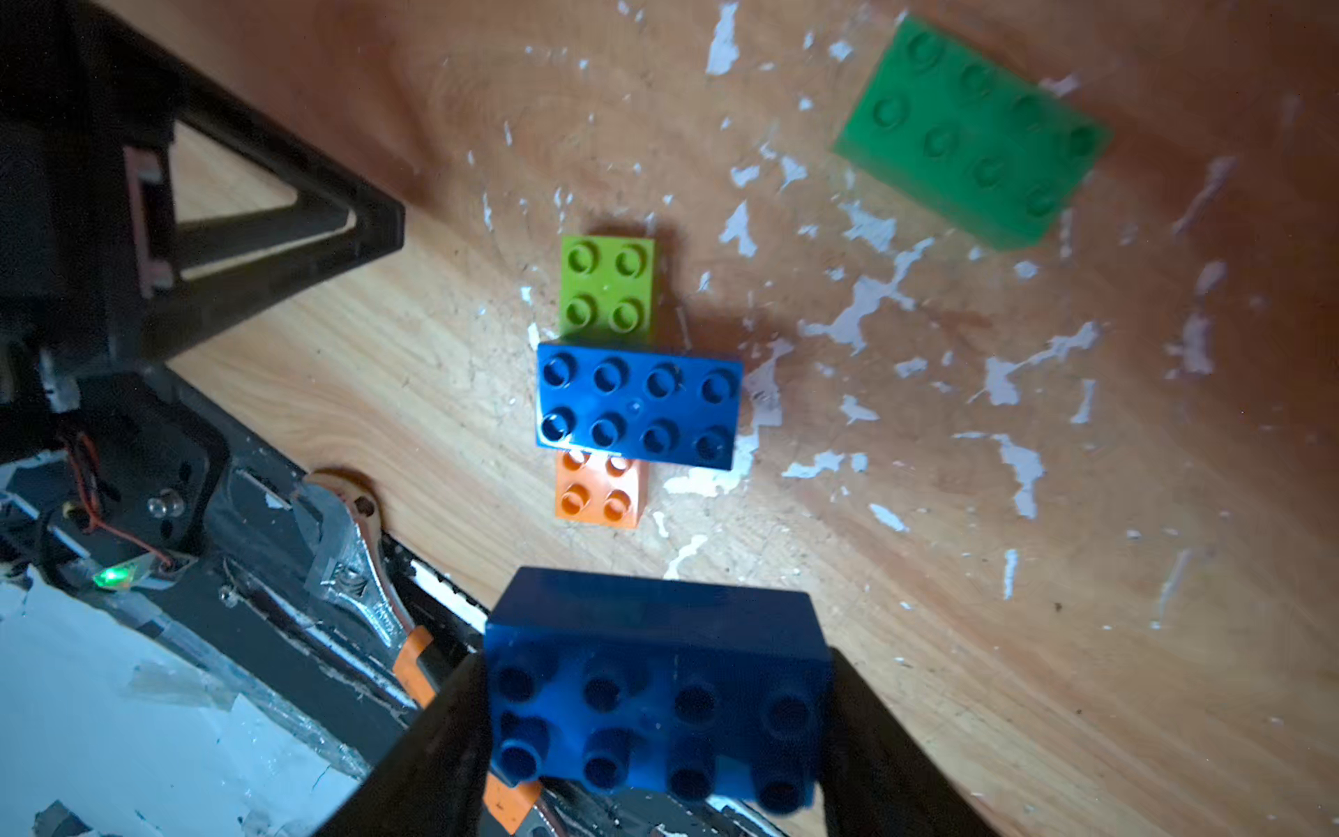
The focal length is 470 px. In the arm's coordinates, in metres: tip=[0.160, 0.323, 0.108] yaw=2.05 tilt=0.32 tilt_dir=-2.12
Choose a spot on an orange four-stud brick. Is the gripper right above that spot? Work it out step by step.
Orange four-stud brick: at (601, 493)
Where the gripper would land: (659, 677)
Offset right in the picture ≈ -0.035 m
Offset up in the picture ≈ 0.007 m
Picture right, in the arm's axes = (cos(yaw), sin(yaw)) = (cos(2.05), sin(2.05)) = (-0.461, 0.887)
Picture up, in the arm's axes = (-sin(yaw), cos(yaw)) = (-0.887, -0.461)
Move = offset right * picture right + offset up * picture up = -0.035 * (-0.461, 0.887) + 0.007 * (-0.887, -0.461) = (0.010, -0.034) m
Goal = tip + move = (0.160, 0.323) + (0.010, -0.034) = (0.170, 0.289) m
Distance to move = sqrt(0.010^2 + (-0.034)^2) = 0.035 m
Lined up (within 0.02 m)? 0.035 >= 0.02, so no
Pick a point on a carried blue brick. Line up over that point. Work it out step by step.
Carried blue brick: at (657, 653)
Where the gripper would land: (659, 677)
Offset right in the picture ≈ 0.002 m
Offset up in the picture ≈ 0.012 m
Picture right, in the arm's axes = (cos(yaw), sin(yaw)) = (cos(2.05), sin(2.05)) = (-0.461, 0.887)
Picture up, in the arm's axes = (-sin(yaw), cos(yaw)) = (-0.887, -0.461)
Move = offset right * picture right + offset up * picture up = 0.002 * (-0.461, 0.887) + 0.012 * (-0.887, -0.461) = (-0.012, -0.004) m
Goal = tip + move = (0.160, 0.323) + (-0.012, -0.004) = (0.148, 0.319) m
Distance to move = sqrt((-0.012)^2 + (-0.004)^2) = 0.013 m
Lined up before the move (within 0.02 m)? 0.013 < 0.02, so yes
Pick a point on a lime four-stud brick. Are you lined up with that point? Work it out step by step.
Lime four-stud brick: at (608, 287)
Where the gripper would land: (659, 677)
Offset right in the picture ≈ -0.031 m
Offset up in the picture ≈ 0.076 m
Picture right, in the arm's axes = (cos(yaw), sin(yaw)) = (cos(2.05), sin(2.05)) = (-0.461, 0.887)
Picture up, in the arm's axes = (-sin(yaw), cos(yaw)) = (-0.887, -0.461)
Move = offset right * picture right + offset up * picture up = -0.031 * (-0.461, 0.887) + 0.076 * (-0.887, -0.461) = (-0.053, -0.063) m
Goal = tip + move = (0.160, 0.323) + (-0.053, -0.063) = (0.107, 0.260) m
Distance to move = sqrt((-0.053)^2 + (-0.063)^2) = 0.082 m
Lined up (within 0.02 m)? 0.082 >= 0.02, so no
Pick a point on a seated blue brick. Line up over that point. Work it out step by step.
Seated blue brick: at (636, 406)
Where the gripper would land: (659, 677)
Offset right in the picture ≈ -0.016 m
Offset up in the picture ≈ 0.042 m
Picture right, in the arm's axes = (cos(yaw), sin(yaw)) = (cos(2.05), sin(2.05)) = (-0.461, 0.887)
Picture up, in the arm's axes = (-sin(yaw), cos(yaw)) = (-0.887, -0.461)
Move = offset right * picture right + offset up * picture up = -0.016 * (-0.461, 0.887) + 0.042 * (-0.887, -0.461) = (-0.030, -0.034) m
Goal = tip + move = (0.160, 0.323) + (-0.030, -0.034) = (0.130, 0.289) m
Distance to move = sqrt((-0.030)^2 + (-0.034)^2) = 0.045 m
Lined up before the move (within 0.02 m)? 0.045 >= 0.02, so no
